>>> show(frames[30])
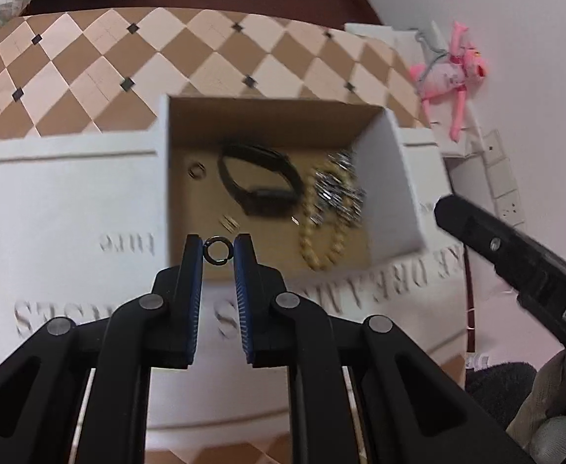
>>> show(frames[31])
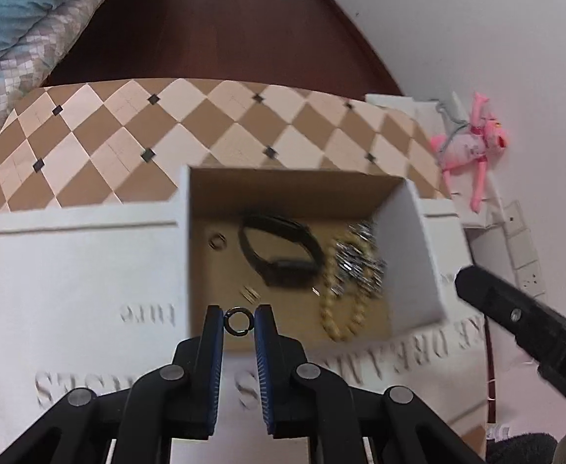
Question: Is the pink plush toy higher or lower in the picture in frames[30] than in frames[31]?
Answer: higher

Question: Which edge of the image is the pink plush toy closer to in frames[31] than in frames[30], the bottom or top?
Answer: bottom

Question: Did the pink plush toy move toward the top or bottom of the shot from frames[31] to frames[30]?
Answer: top

